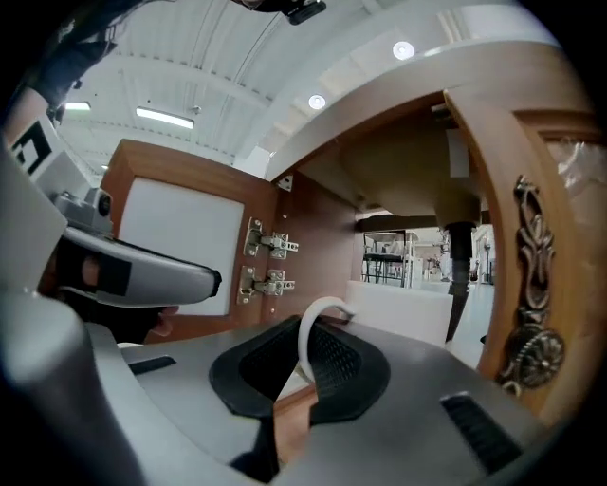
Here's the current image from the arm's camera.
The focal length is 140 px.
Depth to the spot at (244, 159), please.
The spot at (244, 159) sits about 282.5 cm away.
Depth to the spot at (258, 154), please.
The spot at (258, 154) sits about 336.6 cm away.
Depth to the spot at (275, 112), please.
The spot at (275, 112) sits about 159.7 cm away.
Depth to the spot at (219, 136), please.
The spot at (219, 136) sits about 225.6 cm away.
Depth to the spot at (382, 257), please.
The spot at (382, 257) sits about 130.9 cm away.
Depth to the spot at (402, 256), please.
The spot at (402, 256) sits about 121.0 cm away.
